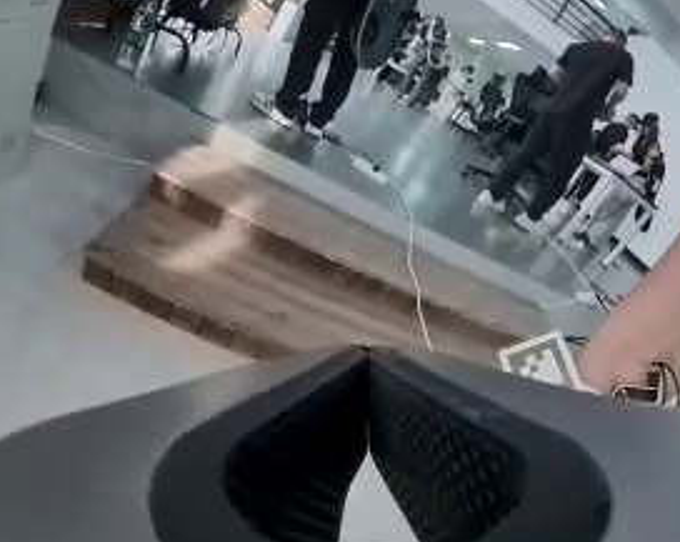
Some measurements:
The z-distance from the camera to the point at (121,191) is 1.10 m.
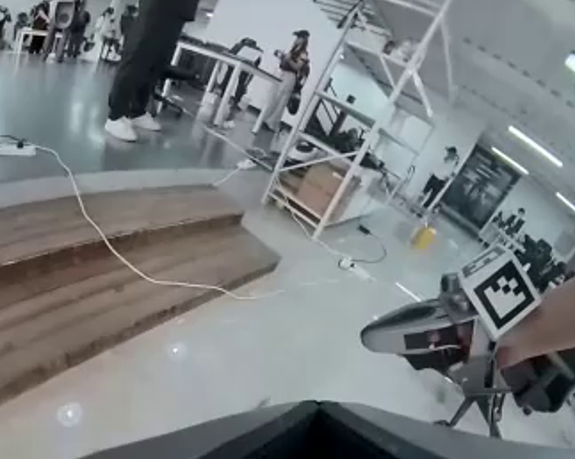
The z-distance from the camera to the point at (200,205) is 1.31 m.
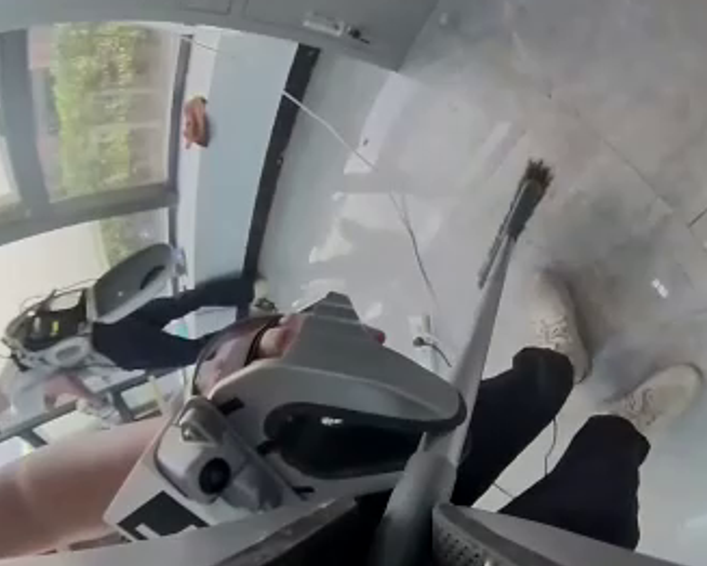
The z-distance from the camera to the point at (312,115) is 1.27 m.
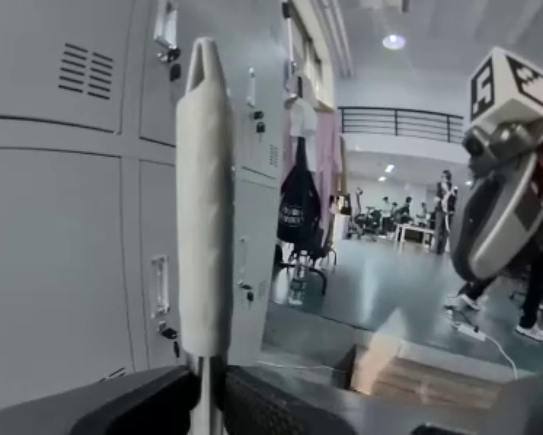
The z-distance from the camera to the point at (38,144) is 0.15 m.
